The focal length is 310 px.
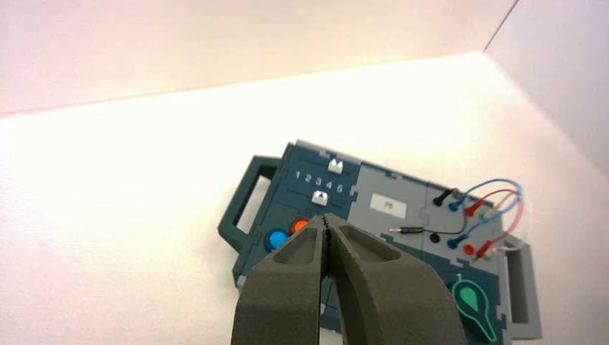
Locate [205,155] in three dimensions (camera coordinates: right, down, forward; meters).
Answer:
(-0.162, -0.032, 0.514)

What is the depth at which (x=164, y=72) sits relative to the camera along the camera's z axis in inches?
21.08

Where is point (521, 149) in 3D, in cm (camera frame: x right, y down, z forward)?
(44.0, -5.3, 62.5)

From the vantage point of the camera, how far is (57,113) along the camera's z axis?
51.5 cm

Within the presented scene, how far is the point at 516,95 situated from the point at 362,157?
444mm

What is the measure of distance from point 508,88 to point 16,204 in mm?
960

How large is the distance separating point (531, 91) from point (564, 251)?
39.1 cm

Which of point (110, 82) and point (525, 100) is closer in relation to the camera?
point (110, 82)

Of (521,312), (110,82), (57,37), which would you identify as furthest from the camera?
(110,82)

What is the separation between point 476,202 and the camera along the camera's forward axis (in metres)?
0.43

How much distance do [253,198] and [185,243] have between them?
11.4cm

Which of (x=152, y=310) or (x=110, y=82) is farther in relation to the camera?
(x=110, y=82)

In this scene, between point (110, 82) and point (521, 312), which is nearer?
point (521, 312)

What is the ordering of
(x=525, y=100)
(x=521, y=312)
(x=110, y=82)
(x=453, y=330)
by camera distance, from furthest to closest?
1. (x=525, y=100)
2. (x=110, y=82)
3. (x=521, y=312)
4. (x=453, y=330)

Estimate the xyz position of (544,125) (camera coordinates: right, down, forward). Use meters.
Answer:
(0.525, -0.109, 0.673)

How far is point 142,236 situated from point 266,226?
0.19 m

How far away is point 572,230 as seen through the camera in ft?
1.76

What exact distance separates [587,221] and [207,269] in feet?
2.14

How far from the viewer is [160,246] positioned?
0.43 m

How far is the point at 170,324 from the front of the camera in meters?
0.38

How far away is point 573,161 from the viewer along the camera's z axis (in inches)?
24.68

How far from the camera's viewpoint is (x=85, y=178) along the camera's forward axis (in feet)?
1.52

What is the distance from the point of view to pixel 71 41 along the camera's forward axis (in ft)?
1.45
